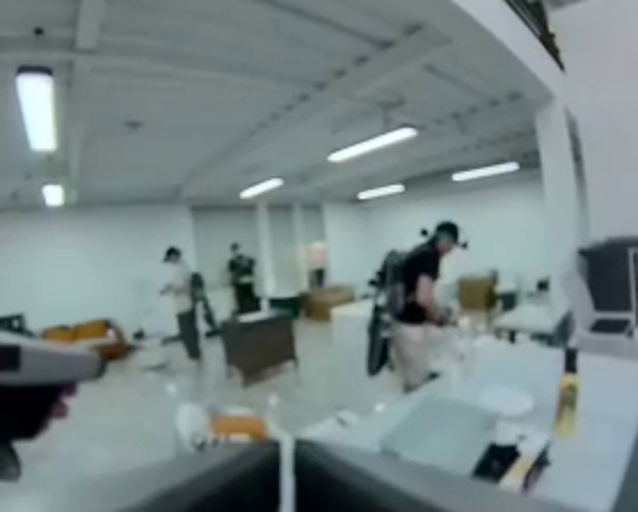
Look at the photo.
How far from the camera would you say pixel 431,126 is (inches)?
164.3 in
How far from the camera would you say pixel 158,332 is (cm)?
553.0 cm
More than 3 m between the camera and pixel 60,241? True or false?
True
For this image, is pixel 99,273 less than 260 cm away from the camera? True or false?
False
